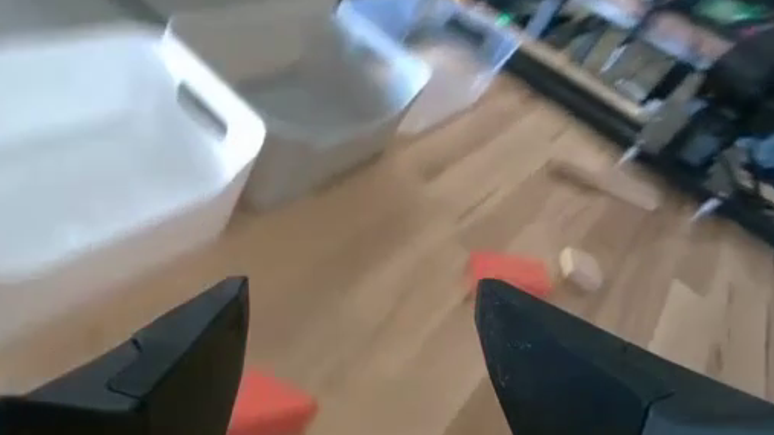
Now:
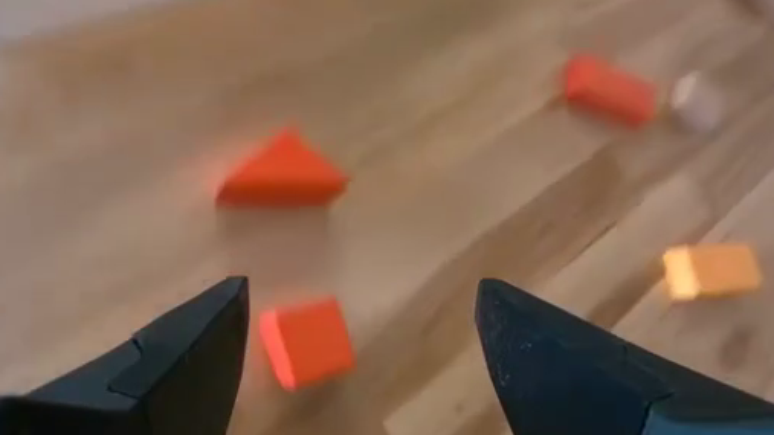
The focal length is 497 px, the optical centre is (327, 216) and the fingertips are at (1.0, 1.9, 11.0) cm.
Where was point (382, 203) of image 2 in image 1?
[351, 418]
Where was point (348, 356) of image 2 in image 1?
out of view
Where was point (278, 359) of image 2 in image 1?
out of view
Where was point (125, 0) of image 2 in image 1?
[95, 287]
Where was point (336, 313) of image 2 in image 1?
out of view
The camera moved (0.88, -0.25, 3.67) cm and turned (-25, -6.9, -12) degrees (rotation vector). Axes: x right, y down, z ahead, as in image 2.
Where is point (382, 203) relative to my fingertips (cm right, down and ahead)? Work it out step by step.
In image 1: (351, 418)
Lens distortion: small
Corrected for the turn = (351, 418) rotated by (25, 6.9, 12) degrees = (390, 200)
Disparity in x = 390 − 382 = 8 px, too small to triangulate
Estimated depth ≈ 25.6 cm
Right of the camera = (x − centre x) × depth ÷ focal length = (382 − 327) × 25.6 ÷ 497 = 2.8 cm
Down from the camera = (y − centre y) × depth ÷ focal length = (203 − 216) × 25.6 ÷ 497 = -0.7 cm
From the fingertips = (right, down, depth) − fingertips = (2.8, -0.7, 25.6) − (1.0, 1.9, 11.0) = (1.8, -2.6, 14.6) cm
Between the fingers? no
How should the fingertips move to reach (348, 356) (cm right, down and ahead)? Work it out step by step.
In image 1: out of view, so can't triangulate
Estimated depth ≈ 20.2 cm
Right of the camera = (x − centre x) × depth ÷ focal length = (348 − 327) × 20.2 ÷ 497 = 0.9 cm
Down from the camera = (y − centre y) × depth ÷ focal length = (356 − 216) × 20.2 ÷ 497 = 5.7 cm
From the fingertips = (right, down, depth) − fingertips = (0.9, 5.7, 20.2) − (1.0, 1.9, 11.0) = (-0.1, 3.8, 9.2) cm
Between the fingers? no
